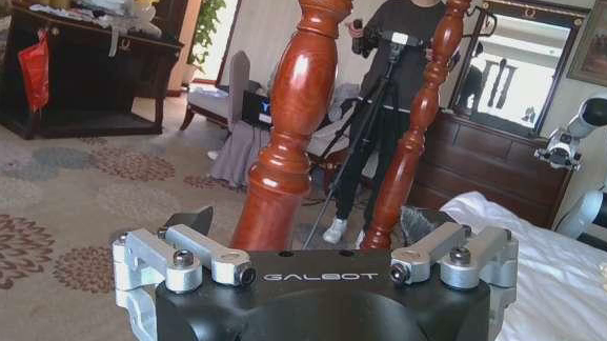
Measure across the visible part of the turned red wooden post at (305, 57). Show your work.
Real size ≈ 6.9 cm
Opposite edges: (284, 52), (336, 65)
Apparent size = √((336 - 284)² + (65 - 52)²) = 54 px
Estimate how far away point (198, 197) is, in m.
2.534
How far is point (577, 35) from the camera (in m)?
3.075
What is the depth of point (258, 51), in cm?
442.8
